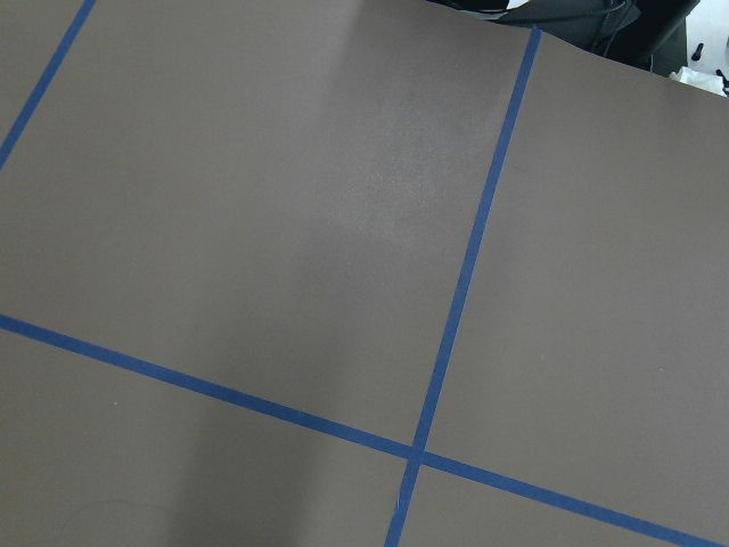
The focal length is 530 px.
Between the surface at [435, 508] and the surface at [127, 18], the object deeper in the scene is the surface at [127, 18].
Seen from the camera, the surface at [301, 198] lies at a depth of 45 centimetres.
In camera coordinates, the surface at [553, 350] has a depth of 44 centimetres.
